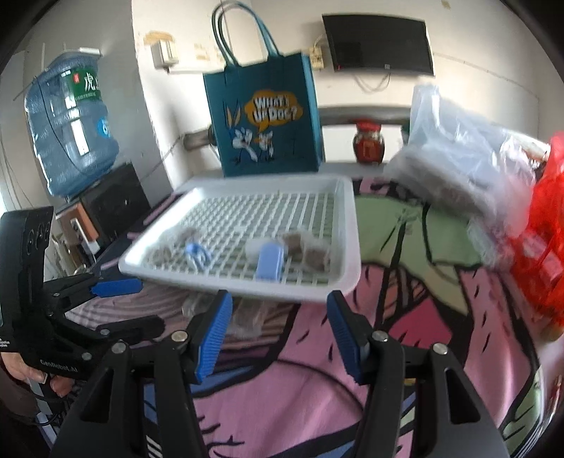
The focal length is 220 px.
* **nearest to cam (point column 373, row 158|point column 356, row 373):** point column 356, row 373
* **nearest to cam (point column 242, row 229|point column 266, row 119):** point column 242, row 229
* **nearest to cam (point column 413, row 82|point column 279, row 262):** point column 279, row 262
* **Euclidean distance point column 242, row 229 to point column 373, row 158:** 14.7 inches
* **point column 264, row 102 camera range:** 17.2 inches
